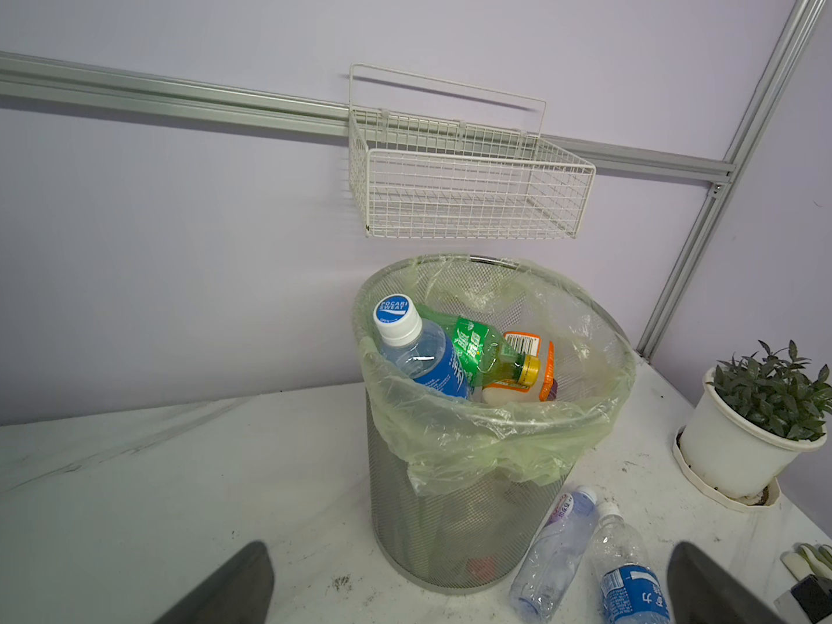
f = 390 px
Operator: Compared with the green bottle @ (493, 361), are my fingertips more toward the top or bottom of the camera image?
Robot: Bottom
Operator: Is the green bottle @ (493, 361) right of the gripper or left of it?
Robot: right
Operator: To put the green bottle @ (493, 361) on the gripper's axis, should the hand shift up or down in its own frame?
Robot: down
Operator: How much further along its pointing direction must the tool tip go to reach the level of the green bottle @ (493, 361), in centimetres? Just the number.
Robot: 27.8
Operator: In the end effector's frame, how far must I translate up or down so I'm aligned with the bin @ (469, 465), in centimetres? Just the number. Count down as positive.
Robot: 11.0
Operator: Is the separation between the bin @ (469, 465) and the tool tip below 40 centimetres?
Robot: Yes
